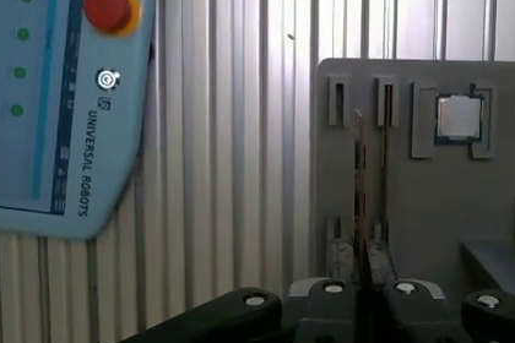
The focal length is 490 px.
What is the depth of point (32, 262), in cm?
39.0
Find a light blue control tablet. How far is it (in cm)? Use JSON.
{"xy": [28, 28], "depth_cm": 34.6}
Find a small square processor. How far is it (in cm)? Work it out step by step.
Location: (459, 116)
Opposite edges: (437, 117), (481, 119)
Size in pixels = sqrt((481 - 437)**2 + (119 - 117)**2) = 44 px
Physical size ~ 3.4 cm
Depth = focal length * physical size / size in pixels = 490 * 3.4 / 44 = 37.9 cm
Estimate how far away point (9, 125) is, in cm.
35.2
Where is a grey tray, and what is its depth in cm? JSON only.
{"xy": [396, 226], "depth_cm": 38.4}
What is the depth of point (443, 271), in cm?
38.7
